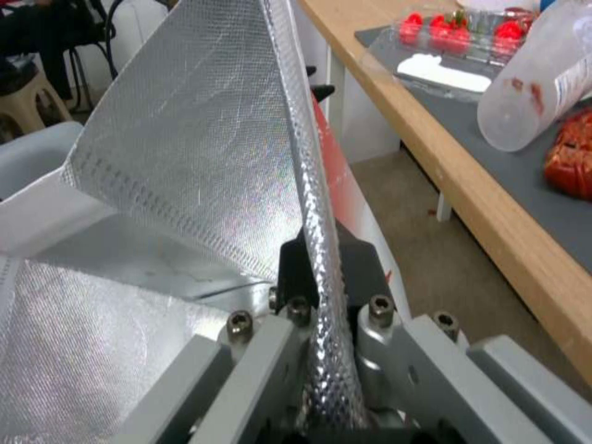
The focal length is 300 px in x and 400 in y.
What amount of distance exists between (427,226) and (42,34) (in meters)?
2.19

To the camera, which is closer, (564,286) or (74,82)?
(564,286)

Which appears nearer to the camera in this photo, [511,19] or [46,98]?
[511,19]

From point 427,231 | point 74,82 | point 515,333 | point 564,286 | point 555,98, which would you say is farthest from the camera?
point 74,82

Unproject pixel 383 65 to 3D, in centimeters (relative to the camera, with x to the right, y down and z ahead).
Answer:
(13.2, -18.1, 45.5)

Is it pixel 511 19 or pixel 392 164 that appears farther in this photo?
pixel 392 164

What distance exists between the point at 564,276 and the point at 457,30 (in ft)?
1.19

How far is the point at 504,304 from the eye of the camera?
1.03 metres

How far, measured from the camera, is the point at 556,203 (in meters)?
0.25

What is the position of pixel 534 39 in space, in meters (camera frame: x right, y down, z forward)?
(0.243, -0.141, 0.302)

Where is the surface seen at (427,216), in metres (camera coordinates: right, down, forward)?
(0.579, -0.025, 1.326)

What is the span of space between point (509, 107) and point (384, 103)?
0.498ft

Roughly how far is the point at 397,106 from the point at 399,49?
0.463ft

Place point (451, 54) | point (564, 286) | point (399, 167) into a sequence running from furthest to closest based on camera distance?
point (399, 167)
point (451, 54)
point (564, 286)

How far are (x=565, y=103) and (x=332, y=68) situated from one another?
2.162 feet

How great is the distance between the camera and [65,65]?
1965 mm

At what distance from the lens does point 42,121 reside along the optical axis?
1503 mm

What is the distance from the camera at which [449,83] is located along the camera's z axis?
400 millimetres

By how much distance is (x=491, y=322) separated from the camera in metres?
0.99

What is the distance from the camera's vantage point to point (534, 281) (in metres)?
0.20

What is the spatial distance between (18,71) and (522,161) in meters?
1.90

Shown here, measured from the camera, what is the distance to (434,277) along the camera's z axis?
3.698 ft

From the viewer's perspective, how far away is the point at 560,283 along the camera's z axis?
20.1 cm
